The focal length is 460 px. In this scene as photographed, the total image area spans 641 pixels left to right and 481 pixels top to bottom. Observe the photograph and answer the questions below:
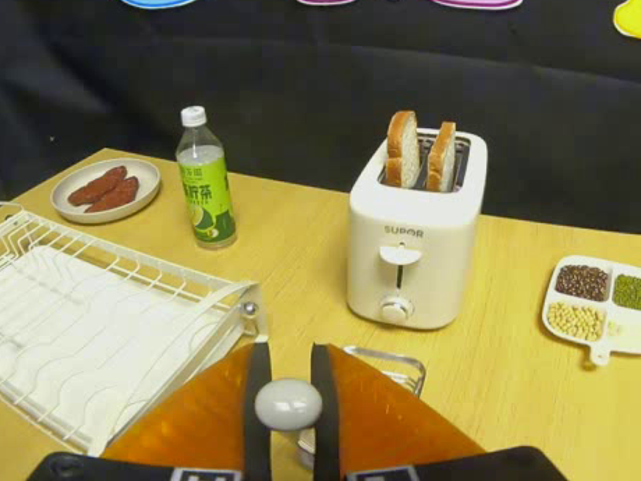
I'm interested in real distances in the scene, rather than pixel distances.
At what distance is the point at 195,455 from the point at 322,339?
1.309 feet

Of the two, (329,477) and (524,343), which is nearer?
(329,477)

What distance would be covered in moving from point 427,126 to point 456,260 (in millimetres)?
350

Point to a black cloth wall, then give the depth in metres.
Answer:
(367,77), 0.645 metres

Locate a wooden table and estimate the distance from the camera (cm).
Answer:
[591, 453], 31.3 cm

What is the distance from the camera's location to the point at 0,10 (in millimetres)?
740

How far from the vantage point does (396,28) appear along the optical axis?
58.1 cm

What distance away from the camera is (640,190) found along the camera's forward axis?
0.637m

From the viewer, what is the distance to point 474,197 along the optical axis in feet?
1.314

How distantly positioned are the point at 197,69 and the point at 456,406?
701 mm

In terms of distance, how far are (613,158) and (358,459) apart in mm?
734

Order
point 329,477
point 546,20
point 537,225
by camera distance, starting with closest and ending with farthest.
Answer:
point 329,477
point 546,20
point 537,225

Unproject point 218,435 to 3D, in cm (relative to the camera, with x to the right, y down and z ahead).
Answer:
(-2.1, 5.0, 8.9)

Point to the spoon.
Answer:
(287, 405)

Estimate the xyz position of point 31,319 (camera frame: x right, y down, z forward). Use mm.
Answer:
(-343, 127, 468)

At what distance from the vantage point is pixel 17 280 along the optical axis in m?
0.523

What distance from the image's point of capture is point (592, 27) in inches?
19.52

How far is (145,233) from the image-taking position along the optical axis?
634 millimetres

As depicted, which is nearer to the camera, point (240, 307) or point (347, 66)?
point (240, 307)

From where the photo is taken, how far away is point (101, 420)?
14.36 inches
